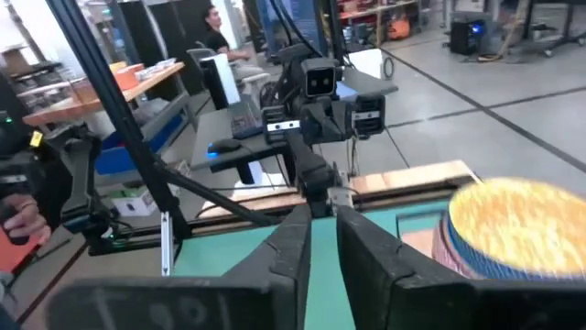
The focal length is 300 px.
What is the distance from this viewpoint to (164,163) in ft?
2.22

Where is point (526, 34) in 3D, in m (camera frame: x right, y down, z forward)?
(2.925, -1.669, 3.703)

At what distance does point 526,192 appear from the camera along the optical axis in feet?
0.98

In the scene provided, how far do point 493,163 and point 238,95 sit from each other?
1709 mm

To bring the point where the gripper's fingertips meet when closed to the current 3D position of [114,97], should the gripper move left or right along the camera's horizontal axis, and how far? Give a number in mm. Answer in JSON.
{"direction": "left", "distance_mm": 349}

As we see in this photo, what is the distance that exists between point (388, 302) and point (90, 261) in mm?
3058

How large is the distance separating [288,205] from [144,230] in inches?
17.04

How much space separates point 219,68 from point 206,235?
126.8cm

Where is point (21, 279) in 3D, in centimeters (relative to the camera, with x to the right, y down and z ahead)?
(-224.5, 92.1, 240.9)

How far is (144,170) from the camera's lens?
2.110 ft

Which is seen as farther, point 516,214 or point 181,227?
point 181,227

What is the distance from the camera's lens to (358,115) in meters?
0.46

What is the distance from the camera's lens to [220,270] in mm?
675

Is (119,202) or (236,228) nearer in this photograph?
(236,228)

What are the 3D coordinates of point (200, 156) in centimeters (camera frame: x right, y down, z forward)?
(-35.0, -3.9, 110.0)

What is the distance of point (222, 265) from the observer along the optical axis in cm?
68.8

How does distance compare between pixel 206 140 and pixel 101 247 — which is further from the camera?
pixel 206 140

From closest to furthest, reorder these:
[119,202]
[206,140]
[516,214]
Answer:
[516,214], [206,140], [119,202]

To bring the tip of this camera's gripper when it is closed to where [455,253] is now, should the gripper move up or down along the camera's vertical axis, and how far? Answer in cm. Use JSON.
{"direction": "down", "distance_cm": 6.8}

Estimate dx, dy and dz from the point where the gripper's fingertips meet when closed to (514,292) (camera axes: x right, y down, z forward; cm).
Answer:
(1.5, -0.4, -7.5)

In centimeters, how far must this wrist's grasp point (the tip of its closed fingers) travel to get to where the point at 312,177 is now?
56.3

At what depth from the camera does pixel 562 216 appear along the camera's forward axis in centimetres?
26.4

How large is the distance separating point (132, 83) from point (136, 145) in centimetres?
248.7

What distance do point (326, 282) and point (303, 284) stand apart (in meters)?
0.55

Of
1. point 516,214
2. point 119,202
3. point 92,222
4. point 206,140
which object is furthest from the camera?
point 119,202

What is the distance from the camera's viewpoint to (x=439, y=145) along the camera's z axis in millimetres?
2281

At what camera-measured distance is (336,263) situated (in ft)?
2.05
